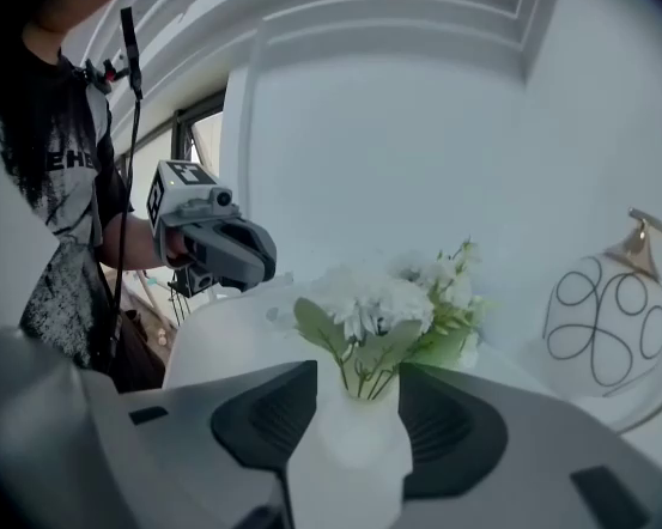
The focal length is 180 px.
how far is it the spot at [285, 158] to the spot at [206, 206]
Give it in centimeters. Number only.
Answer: 49.3
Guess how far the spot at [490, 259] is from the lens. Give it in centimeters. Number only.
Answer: 42.2
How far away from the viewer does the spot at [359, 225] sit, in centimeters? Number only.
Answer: 57.2
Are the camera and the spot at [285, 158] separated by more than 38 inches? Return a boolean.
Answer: False
